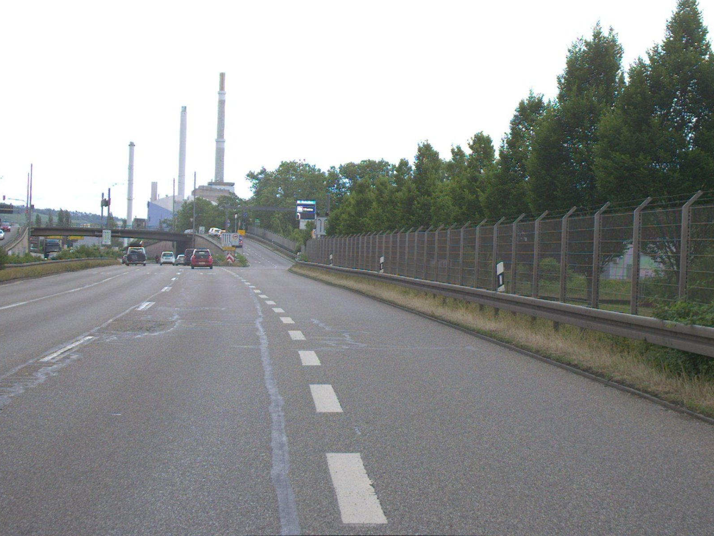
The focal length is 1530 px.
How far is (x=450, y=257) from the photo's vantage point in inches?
1765

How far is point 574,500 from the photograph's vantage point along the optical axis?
30.9ft

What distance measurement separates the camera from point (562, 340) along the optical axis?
23.5 meters

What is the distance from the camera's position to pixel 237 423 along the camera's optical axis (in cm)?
1339

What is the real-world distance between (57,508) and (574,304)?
17192 mm

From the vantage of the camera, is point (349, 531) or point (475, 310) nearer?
point (349, 531)

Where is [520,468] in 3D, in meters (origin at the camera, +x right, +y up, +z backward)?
(1.15, -1.41, -10.81)

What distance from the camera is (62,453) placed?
11.4 meters

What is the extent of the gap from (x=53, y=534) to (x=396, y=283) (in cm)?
4551

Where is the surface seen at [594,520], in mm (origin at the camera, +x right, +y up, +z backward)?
(1351, -1429, -8720)

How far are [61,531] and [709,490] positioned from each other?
4246mm

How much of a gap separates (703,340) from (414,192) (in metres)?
53.9

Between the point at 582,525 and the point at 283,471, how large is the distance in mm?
2727

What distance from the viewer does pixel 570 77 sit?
3868cm

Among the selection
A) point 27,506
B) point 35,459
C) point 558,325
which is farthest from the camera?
point 558,325

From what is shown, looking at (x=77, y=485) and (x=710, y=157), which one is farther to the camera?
(x=710, y=157)

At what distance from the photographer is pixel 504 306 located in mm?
29925

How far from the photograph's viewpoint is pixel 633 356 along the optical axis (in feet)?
65.5

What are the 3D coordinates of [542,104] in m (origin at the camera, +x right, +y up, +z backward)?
(5.63, 4.92, -46.50)

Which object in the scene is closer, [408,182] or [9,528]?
[9,528]

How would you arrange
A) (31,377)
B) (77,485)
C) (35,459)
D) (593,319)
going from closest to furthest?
(77,485) < (35,459) < (31,377) < (593,319)

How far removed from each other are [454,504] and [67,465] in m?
2.96

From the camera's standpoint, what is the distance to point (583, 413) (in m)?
14.7
